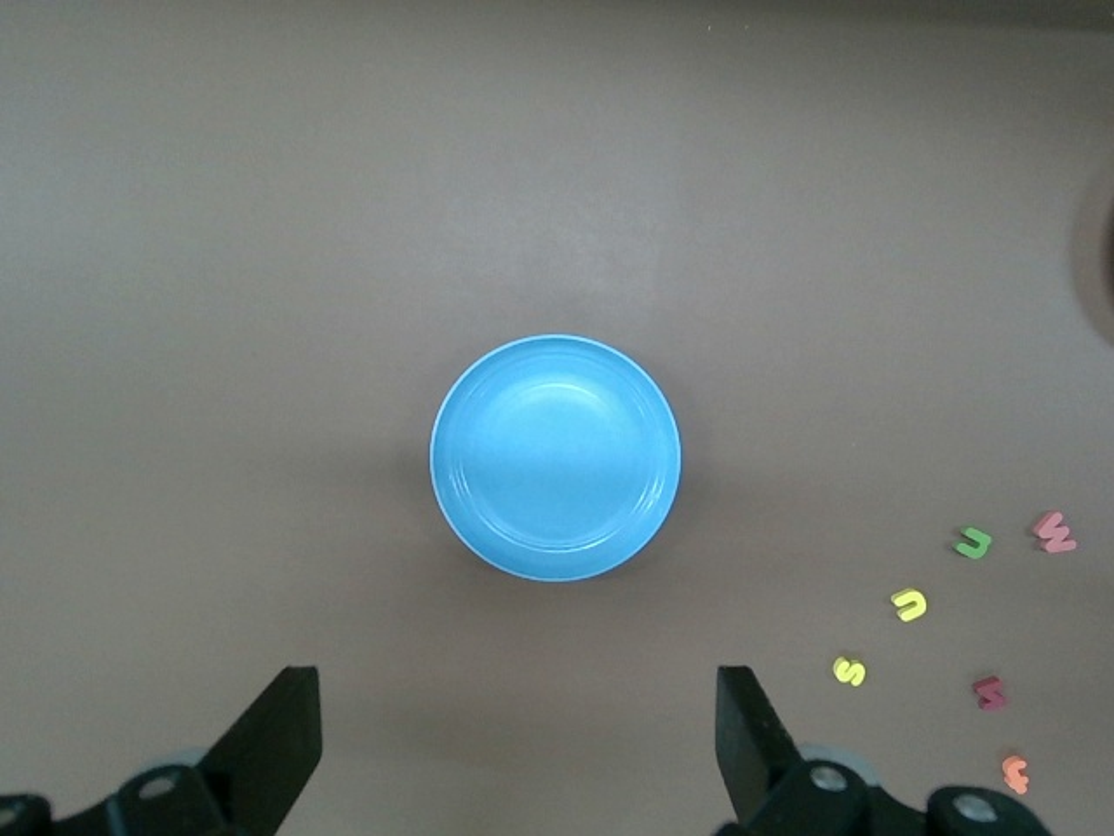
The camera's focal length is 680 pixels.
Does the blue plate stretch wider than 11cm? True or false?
True
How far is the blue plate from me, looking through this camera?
Around 54.8cm
